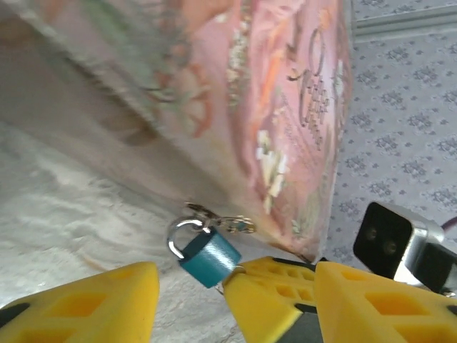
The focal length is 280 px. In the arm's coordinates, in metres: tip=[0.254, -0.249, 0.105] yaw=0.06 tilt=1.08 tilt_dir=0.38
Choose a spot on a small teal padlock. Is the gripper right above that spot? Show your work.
Small teal padlock: at (210, 259)
Where the gripper would land: (75, 227)
Offset right in the picture ~ 0.029 m
Offset up in the picture ~ -0.015 m
Picture right, in the arm's axes = (cos(yaw), sin(yaw)) = (cos(0.06), sin(0.06)) = (0.998, 0.060)
Picture up, in the arm's axes = (-sin(yaw), cos(yaw)) = (-0.060, 0.998)
Move = offset right * picture right + offset up * picture up = 0.029 * (0.998, 0.060) + (-0.015) * (-0.060, 0.998) = (0.030, -0.013) m
Target = tip + move = (0.254, -0.249) + (0.030, -0.013) = (0.284, -0.262) m
Distance to move = sqrt(0.030**2 + (-0.013)**2) = 0.033 m
Lined up (within 0.02 m)? 0.033 >= 0.02, so no
